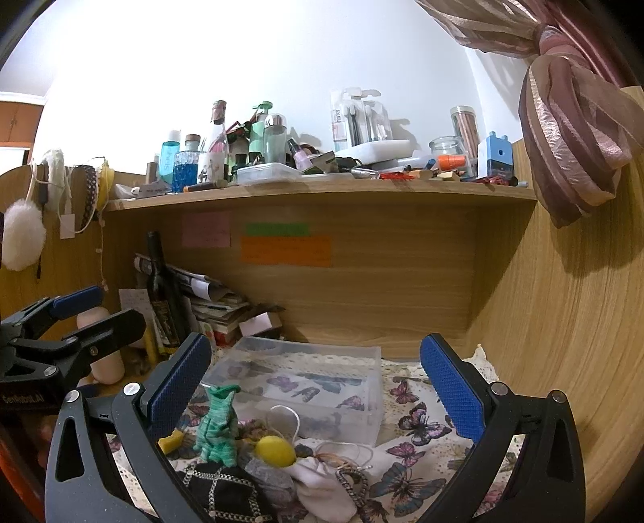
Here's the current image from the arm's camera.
[INFO] lens-to-dark wine bottle near (x=161, y=289) distance (centimeters): 40.4
[INFO] how much farther the point at (x=362, y=101) is than the green knit glove near (x=217, y=430) (centimeters): 19.0
[INFO] depth at the butterfly-print cloth near (x=418, y=426) (centimeters): 29.1
[INFO] distance from camera to the grey sock near (x=267, y=478) (centimeters): 18.6
[INFO] depth at the white cloth pouch near (x=326, y=478) (centimeters): 18.8
[INFO] the point at (x=176, y=383) distance from the green knit glove near (x=217, y=430) (centimeters): 21.0
[INFO] the point at (x=334, y=311) or the yellow ball near (x=275, y=450) farther away: point at (x=334, y=311)
